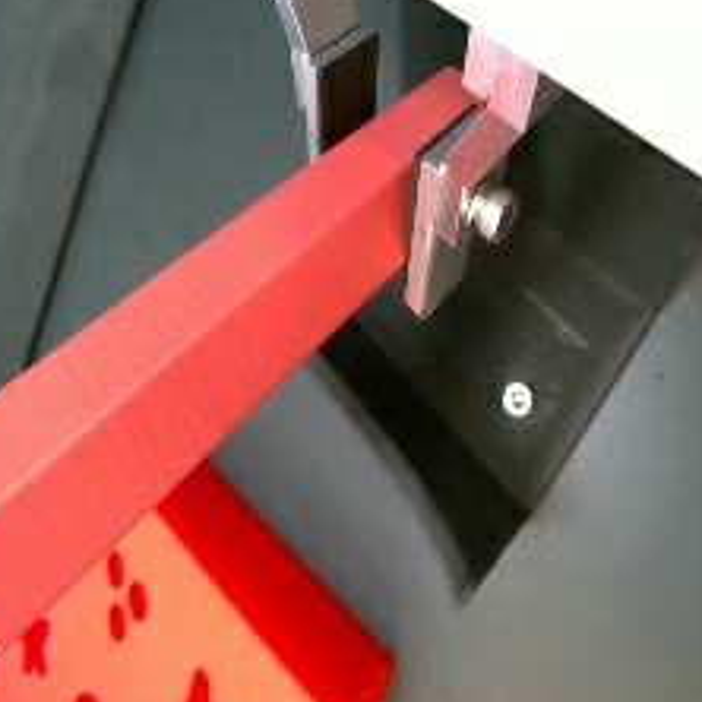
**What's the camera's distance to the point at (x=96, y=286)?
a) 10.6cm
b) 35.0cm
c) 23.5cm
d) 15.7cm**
b

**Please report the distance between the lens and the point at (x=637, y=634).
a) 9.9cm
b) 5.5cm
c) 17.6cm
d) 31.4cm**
c

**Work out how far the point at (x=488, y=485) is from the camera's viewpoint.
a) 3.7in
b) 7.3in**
b

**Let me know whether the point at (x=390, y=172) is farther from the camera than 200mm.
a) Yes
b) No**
b

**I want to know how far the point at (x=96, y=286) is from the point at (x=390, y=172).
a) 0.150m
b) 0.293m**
b

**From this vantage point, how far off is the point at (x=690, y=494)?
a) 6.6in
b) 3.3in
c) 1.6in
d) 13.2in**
a

